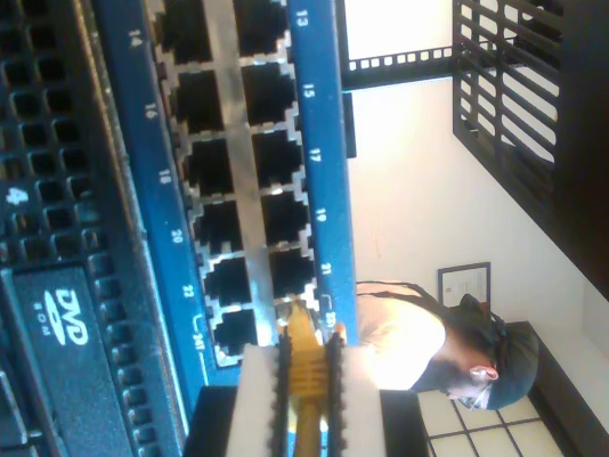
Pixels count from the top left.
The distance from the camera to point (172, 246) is 15 cm.
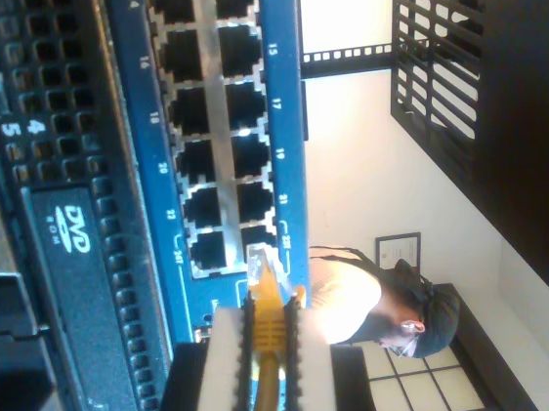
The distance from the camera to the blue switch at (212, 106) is 15 cm.
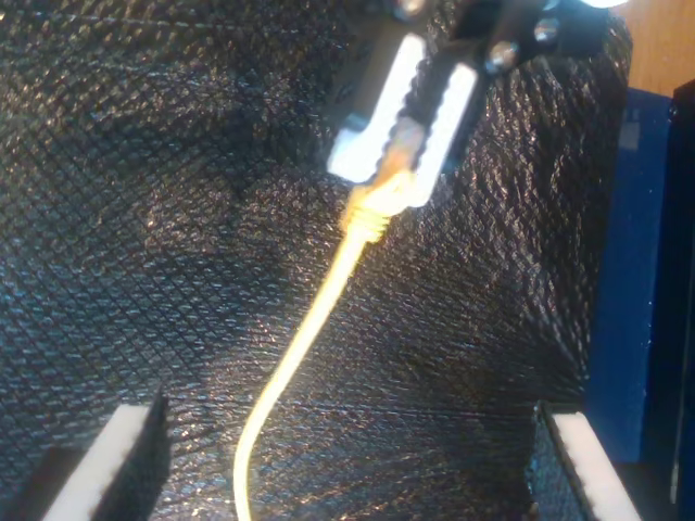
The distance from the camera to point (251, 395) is 45 cm.
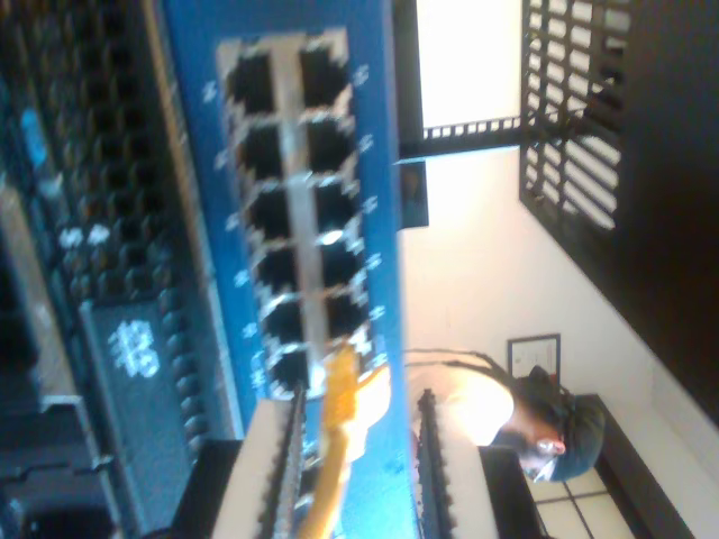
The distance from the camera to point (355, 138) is 15 cm.
